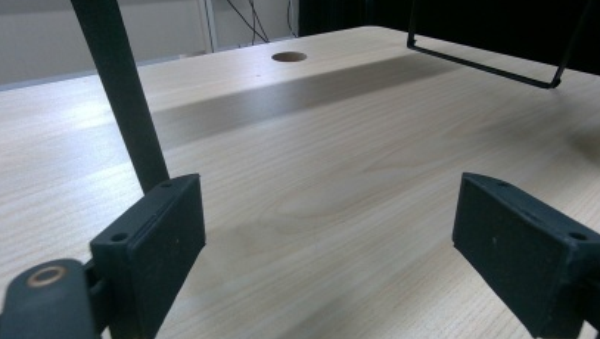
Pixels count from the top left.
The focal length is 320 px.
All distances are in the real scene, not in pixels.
what is distance between the spot at pixel (532, 68) and the spot at pixel (322, 187) -> approximately 487 millimetres
distance camera the spot at pixel (496, 326) -> approximately 165 millimetres
what is the distance from camera to the spot at pixel (532, 68) minus the distance to the spot at pixel (127, 72) -> approximately 359 millimetres
In the actual world, the spot at pixel (273, 274) is how far from the spot at pixel (577, 139)? -> approximately 349 millimetres
Where along the depth axis is the spot at pixel (580, 305), counting from the camera? -> approximately 63 millimetres
Depth reading at the spot at pixel (322, 187)? -> approximately 261 millimetres
distance camera the spot at pixel (577, 139) -> approximately 329 millimetres
Please tell me the depth of the spot at pixel (273, 274) as seen from the camera. -> approximately 192 millimetres
